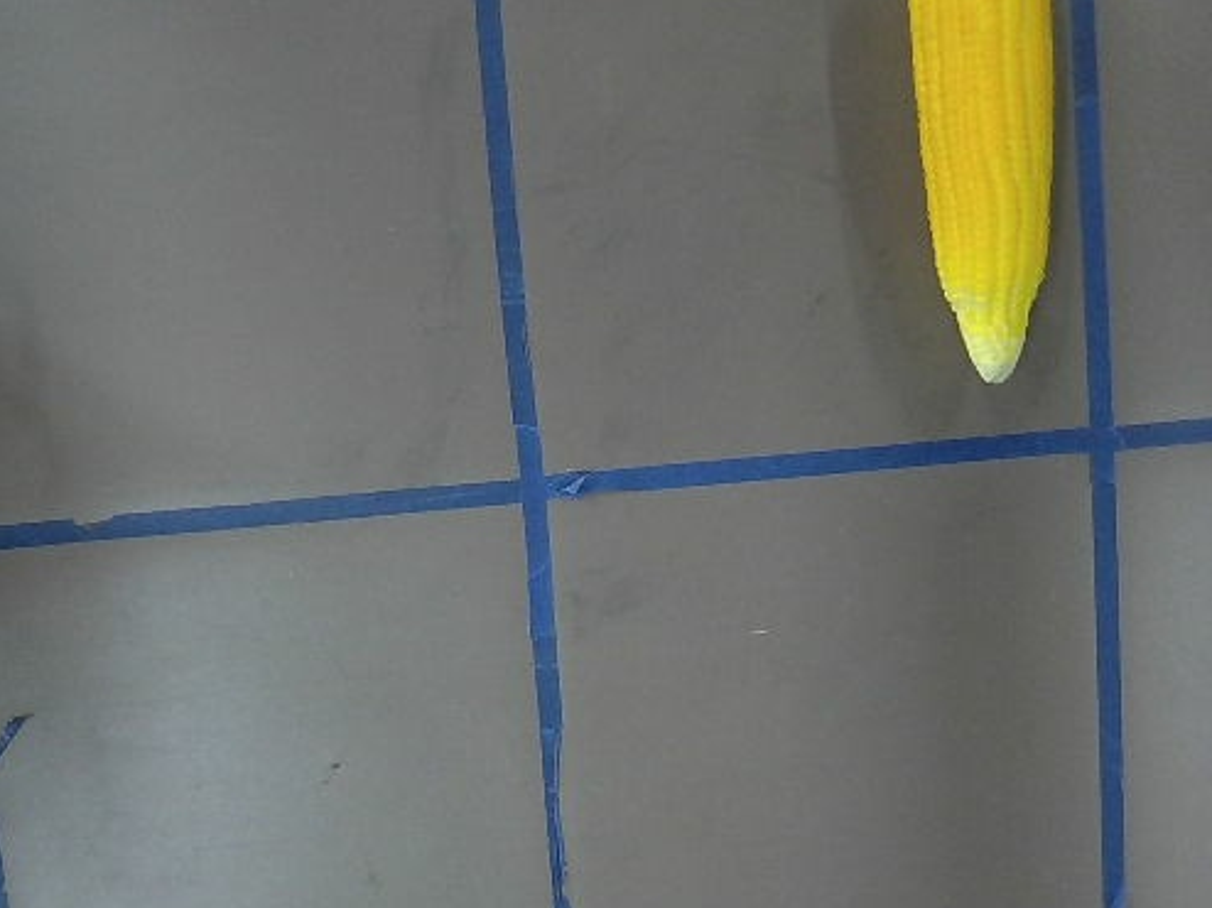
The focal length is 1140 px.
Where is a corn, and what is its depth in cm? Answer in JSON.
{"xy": [977, 42], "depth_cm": 41.1}
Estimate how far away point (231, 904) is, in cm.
49.4
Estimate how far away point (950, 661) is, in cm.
48.3
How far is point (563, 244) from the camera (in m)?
0.461
